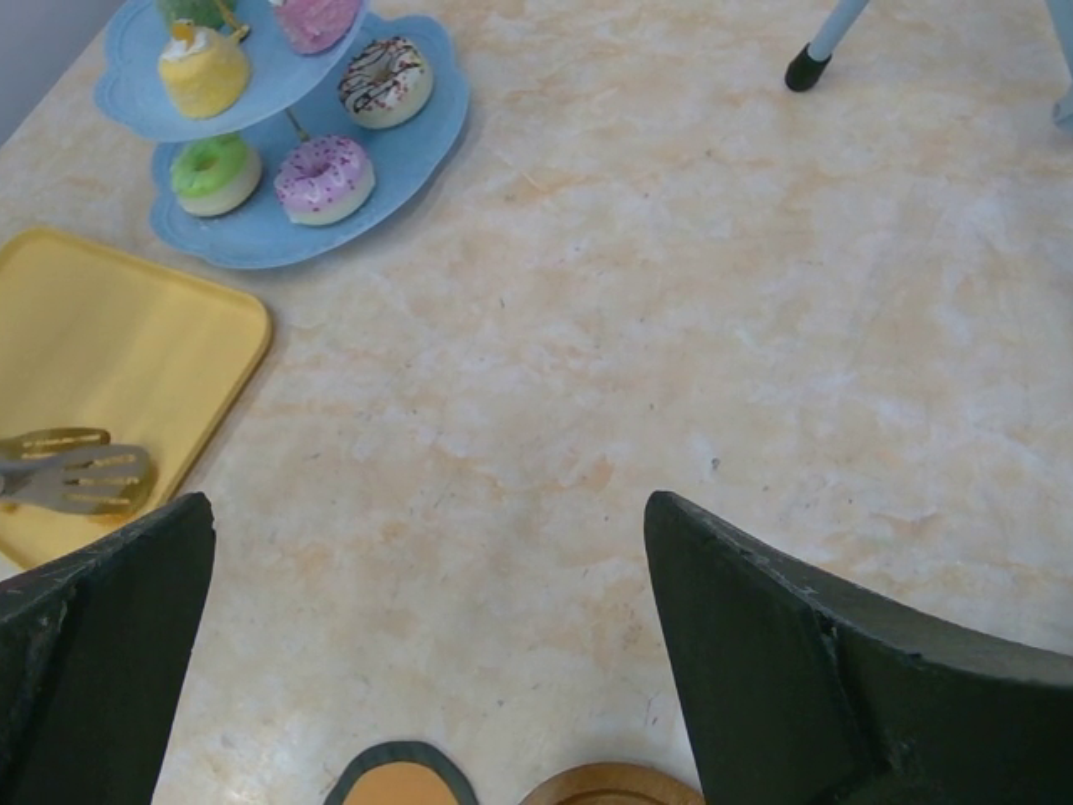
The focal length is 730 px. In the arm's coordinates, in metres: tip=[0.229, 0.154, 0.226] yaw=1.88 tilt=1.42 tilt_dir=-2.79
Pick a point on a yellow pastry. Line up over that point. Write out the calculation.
Yellow pastry: pixel (203, 66)
Going straight down, the gripper lands at: (578, 690)
Gap right in the picture: about -0.172 m
Gap up in the picture: about 0.342 m
Picture right, in the arm's axes = (cos(yaw), sin(yaw)) = (cos(1.88), sin(1.88)) = (-0.304, 0.953)
Picture up, in the arm's axes = (-sin(yaw), cos(yaw)) = (-0.953, -0.304)
Move = gap right * picture right + gap up * picture up = -0.172 * (-0.304, 0.953) + 0.342 * (-0.953, -0.304) = (-0.274, -0.268) m
New position = tip + move = (0.229, 0.154) + (-0.274, -0.268) = (-0.045, -0.114) m
Distance to move = sqrt((-0.274)^2 + (-0.268)^2) = 0.383 m
Lined up before the move (within 0.02 m)? 0.383 >= 0.02, so no
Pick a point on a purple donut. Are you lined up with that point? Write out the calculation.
Purple donut: pixel (326, 168)
Going straight down, the gripper lands at: (578, 690)
Gap right in the picture: about -0.132 m
Gap up in the picture: about 0.334 m
Picture right, in the arm's axes = (cos(yaw), sin(yaw)) = (cos(1.88), sin(1.88)) = (-0.304, 0.953)
Picture up, in the arm's axes = (-sin(yaw), cos(yaw)) = (-0.953, -0.304)
Move = gap right * picture right + gap up * picture up = -0.132 * (-0.304, 0.953) + 0.334 * (-0.953, -0.304) = (-0.278, -0.227) m
New position = tip + move = (0.229, 0.154) + (-0.278, -0.227) = (-0.049, -0.073) m
Distance to move = sqrt((-0.278)^2 + (-0.227)^2) = 0.359 m
Lined up (within 0.02 m)? 0.359 >= 0.02, so no
